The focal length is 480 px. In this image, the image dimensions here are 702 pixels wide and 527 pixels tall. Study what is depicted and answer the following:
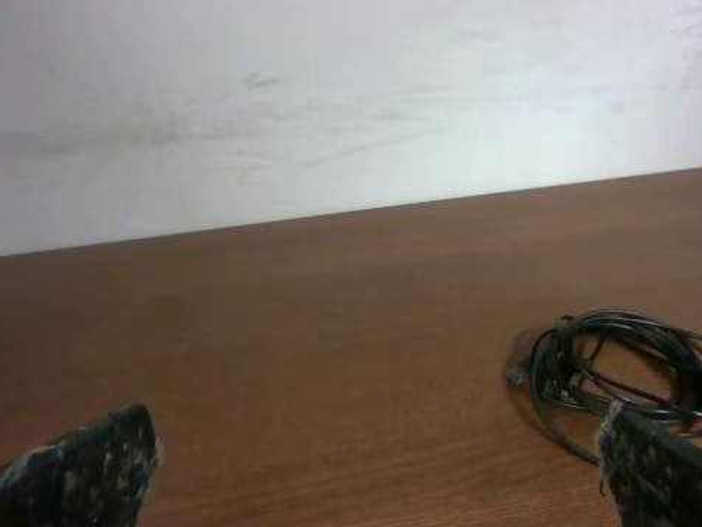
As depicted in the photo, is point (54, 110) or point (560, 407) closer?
point (560, 407)

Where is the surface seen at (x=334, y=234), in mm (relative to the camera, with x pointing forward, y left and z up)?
(581, 19, 34)

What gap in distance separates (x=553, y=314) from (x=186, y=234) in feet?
1.50

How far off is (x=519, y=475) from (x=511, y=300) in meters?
0.18

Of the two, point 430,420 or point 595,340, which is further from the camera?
point 595,340

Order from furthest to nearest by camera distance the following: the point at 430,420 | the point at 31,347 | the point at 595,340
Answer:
the point at 31,347 → the point at 595,340 → the point at 430,420

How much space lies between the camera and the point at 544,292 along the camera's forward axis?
0.42 meters

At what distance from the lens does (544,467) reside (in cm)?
27.0

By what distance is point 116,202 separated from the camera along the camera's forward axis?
61.4 centimetres

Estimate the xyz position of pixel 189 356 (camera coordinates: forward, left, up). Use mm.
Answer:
(406, 133, -77)

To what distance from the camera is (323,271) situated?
504 millimetres

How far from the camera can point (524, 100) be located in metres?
0.59

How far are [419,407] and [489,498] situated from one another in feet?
0.26

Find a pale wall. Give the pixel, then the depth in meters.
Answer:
(359, 101), 0.575 meters

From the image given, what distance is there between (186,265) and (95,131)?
0.627ft

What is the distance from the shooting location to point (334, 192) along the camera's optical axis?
627 mm

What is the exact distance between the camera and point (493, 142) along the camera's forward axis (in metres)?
0.61

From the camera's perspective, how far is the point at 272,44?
0.54 m
